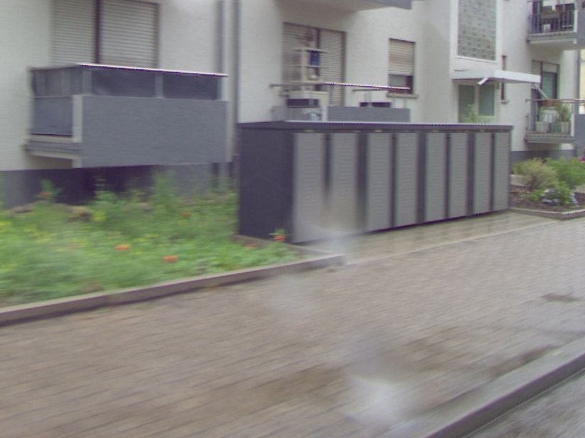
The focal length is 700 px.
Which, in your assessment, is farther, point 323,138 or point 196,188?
point 196,188

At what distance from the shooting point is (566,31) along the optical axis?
20757mm

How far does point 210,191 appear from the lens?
12121 millimetres

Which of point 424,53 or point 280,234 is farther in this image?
point 424,53

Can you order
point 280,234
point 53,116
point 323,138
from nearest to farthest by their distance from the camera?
point 280,234 → point 323,138 → point 53,116

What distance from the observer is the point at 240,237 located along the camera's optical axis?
26.6 feet

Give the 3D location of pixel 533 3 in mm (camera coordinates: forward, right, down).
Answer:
(21462, 6907, -6056)

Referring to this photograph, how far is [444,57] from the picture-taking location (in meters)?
17.2

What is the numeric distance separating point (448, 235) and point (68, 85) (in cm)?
524

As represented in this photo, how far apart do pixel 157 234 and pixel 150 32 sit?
14.6 feet

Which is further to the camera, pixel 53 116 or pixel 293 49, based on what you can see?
pixel 293 49

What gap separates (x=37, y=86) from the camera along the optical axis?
937cm

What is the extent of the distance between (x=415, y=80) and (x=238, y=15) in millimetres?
6215

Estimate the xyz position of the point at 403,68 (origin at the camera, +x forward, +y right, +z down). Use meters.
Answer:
(16.73, 2.53, -3.36)

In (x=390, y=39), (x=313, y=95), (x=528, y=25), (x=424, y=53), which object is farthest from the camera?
(x=528, y=25)

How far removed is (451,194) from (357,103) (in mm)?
3206

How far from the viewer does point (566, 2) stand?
21.0 m

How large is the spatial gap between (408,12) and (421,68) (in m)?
1.38

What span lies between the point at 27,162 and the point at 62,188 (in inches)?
28.0

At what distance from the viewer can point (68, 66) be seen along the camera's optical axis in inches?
344

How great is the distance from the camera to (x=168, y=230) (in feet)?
26.4

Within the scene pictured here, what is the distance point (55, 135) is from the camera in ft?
30.6

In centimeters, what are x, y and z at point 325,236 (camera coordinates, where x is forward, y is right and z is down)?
(866, 36, 19)
